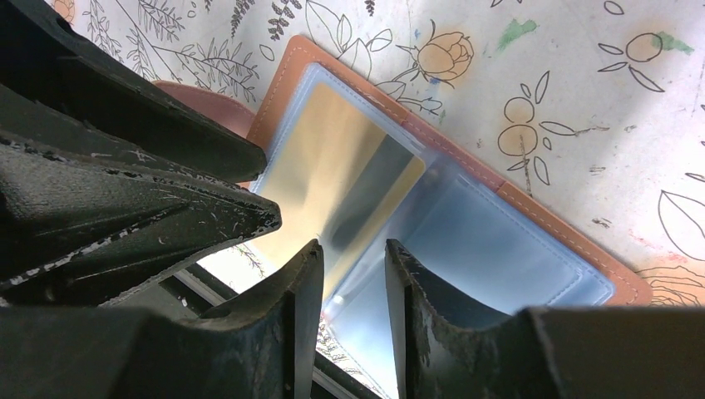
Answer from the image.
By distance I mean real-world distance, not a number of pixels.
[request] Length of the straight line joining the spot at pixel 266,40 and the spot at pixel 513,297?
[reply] 14.6 cm
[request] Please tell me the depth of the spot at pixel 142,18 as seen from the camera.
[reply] 18.0 cm
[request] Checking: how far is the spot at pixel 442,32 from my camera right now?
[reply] 12.5 cm
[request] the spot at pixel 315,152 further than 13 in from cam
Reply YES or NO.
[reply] NO
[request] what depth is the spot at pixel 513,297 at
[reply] 13.8 cm
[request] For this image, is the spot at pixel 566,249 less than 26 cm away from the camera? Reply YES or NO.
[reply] YES
